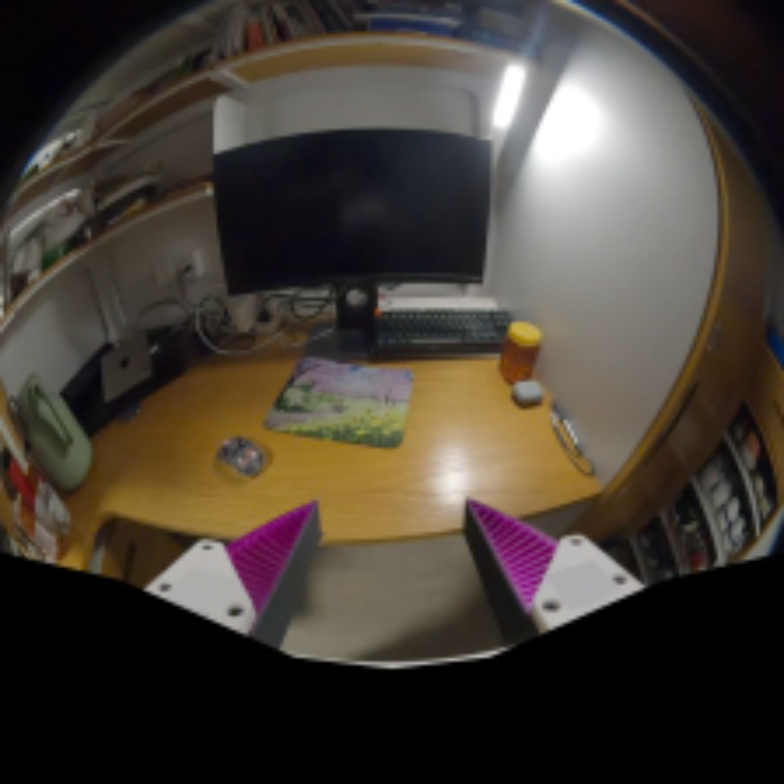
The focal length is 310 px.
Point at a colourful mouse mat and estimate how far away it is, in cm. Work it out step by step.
Location: (344, 404)
Endpoints: (280, 394), (409, 410)
Size in the image = sqrt((409 - 280)^2 + (410 - 394)^2) = 130 px
Actual size ≈ 26.7 cm
Distance = focal length * actual size / size in the image = 310 * 26.7 / 130 = 63.7 cm
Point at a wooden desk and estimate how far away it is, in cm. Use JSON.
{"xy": [421, 481], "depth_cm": 47.0}
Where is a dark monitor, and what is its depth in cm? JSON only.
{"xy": [351, 204], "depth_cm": 49.7}
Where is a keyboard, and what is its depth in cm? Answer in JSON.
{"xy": [439, 334], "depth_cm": 70.2}
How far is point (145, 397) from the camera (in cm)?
58.5
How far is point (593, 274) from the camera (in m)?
0.423
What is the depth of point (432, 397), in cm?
61.9
